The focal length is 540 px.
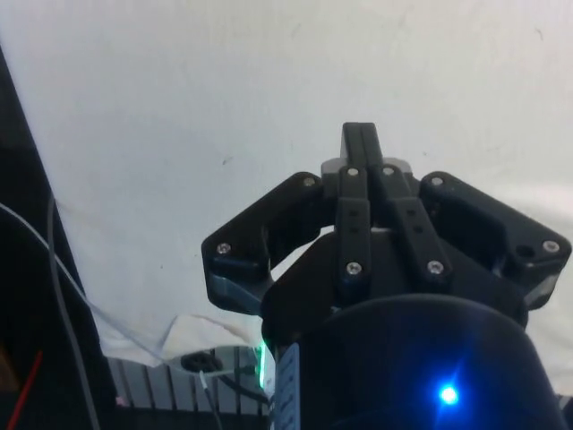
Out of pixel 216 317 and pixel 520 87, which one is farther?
pixel 216 317

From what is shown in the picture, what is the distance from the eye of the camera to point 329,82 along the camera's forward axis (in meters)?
0.563

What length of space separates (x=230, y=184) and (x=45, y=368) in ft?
2.339

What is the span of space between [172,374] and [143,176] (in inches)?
17.15

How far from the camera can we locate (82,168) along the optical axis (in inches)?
25.74

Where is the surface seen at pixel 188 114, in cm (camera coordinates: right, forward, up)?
(-10.9, 59.6, 12.0)

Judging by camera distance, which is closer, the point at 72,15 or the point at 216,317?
the point at 72,15

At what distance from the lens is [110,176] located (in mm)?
659

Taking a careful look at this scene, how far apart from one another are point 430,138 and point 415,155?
2.6 centimetres

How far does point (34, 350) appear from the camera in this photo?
1134 millimetres

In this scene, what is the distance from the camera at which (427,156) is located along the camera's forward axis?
619 mm

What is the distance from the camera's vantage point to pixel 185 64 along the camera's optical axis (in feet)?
1.827

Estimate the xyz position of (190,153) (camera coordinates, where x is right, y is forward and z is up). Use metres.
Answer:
(-0.114, 0.632, 0.082)

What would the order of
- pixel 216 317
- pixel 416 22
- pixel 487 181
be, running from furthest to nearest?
pixel 216 317, pixel 487 181, pixel 416 22

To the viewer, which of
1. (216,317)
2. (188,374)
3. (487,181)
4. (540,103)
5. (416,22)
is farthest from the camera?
(188,374)

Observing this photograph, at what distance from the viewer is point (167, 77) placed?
1.863ft

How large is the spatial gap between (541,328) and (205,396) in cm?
57.4

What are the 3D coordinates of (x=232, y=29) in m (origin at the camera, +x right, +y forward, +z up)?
(-0.054, 0.530, 0.189)

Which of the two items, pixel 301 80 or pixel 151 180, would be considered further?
pixel 151 180

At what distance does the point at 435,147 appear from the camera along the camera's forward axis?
610 millimetres

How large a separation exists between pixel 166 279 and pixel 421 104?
42.8cm

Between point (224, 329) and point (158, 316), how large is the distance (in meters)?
0.103

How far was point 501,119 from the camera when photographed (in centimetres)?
58.3
